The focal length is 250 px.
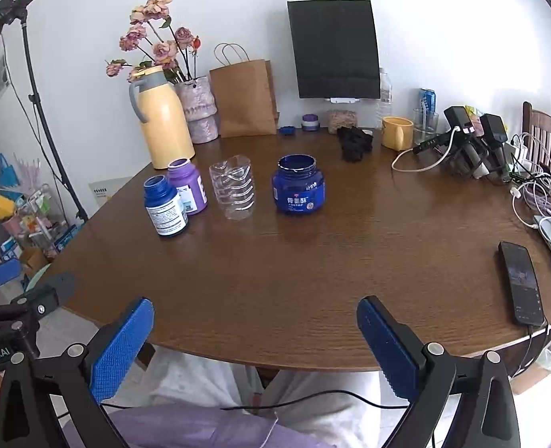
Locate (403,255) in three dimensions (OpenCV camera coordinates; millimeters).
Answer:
(181, 43, 311)

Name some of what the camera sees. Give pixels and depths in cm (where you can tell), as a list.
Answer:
- clear ribbed plastic cup [234, 188]
- brown wooden table [299, 274]: 30.9 cm
- squat dark-blue jar [298, 186]: 37.3 cm

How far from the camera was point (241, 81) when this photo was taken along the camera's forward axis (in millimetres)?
707

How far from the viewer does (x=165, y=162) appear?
0.653 m

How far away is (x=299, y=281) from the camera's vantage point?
30.1cm

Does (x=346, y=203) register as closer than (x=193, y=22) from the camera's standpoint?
Yes

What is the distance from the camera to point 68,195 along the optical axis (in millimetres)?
1266

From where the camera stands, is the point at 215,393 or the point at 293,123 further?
the point at 293,123

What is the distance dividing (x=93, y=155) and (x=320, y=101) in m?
1.177

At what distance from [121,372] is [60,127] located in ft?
5.259

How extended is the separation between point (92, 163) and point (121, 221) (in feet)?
3.169

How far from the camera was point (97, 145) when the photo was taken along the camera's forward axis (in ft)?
3.254

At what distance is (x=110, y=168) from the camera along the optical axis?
3.521 feet

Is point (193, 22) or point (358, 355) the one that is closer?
point (358, 355)

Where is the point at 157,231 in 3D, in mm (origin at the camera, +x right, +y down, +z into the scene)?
(-206, 13, 395)

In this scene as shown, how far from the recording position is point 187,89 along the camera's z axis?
68.2 cm

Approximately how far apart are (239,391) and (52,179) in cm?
184.0

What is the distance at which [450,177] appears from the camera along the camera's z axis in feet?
1.540
